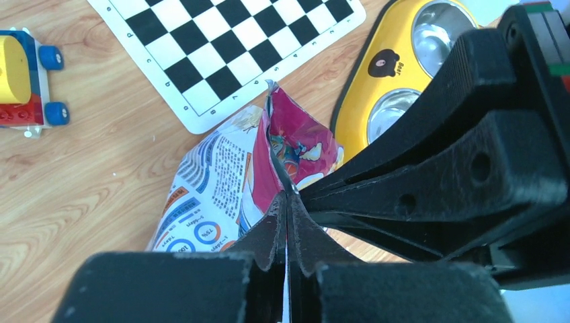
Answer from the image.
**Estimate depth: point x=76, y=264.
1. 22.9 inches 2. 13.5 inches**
2. 13.5 inches

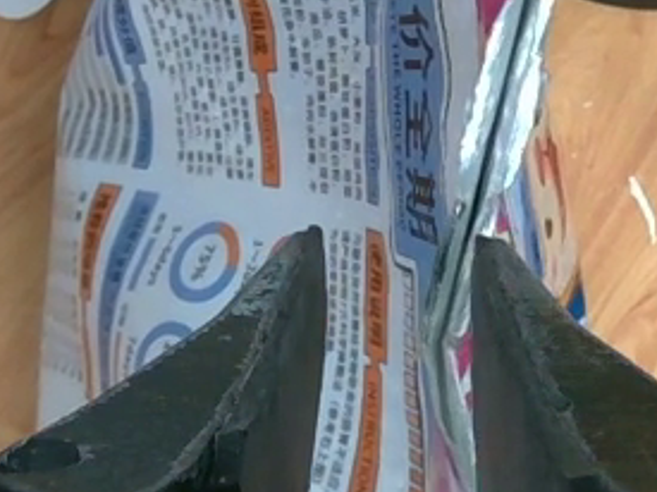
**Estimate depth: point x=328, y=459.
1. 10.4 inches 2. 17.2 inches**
1. 10.4 inches

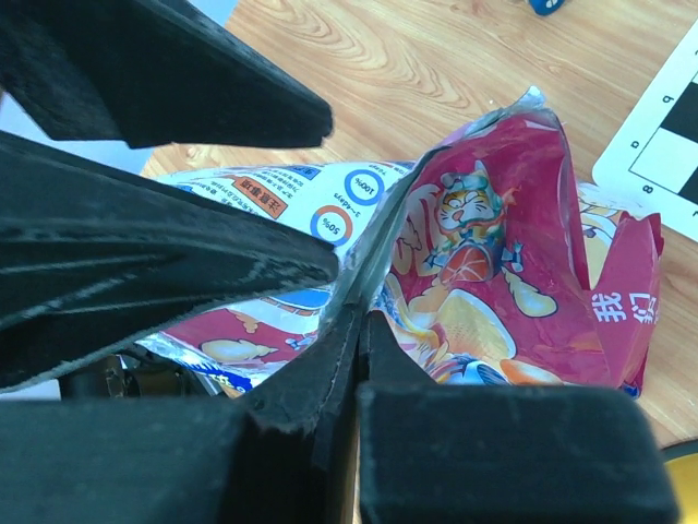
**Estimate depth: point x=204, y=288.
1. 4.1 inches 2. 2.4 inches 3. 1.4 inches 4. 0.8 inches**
1. 4.1 inches

